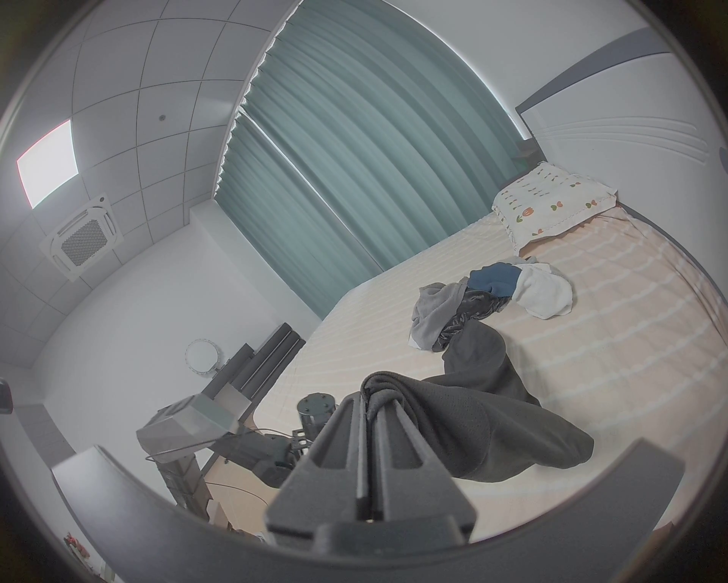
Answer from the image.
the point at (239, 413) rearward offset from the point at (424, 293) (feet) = 4.9
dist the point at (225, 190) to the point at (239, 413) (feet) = 10.6
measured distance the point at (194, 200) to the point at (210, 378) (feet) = 8.7
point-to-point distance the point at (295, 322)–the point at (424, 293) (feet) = 9.1
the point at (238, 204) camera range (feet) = 8.1
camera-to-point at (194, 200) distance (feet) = 7.4
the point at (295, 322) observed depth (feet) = 10.0
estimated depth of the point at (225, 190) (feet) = 7.9
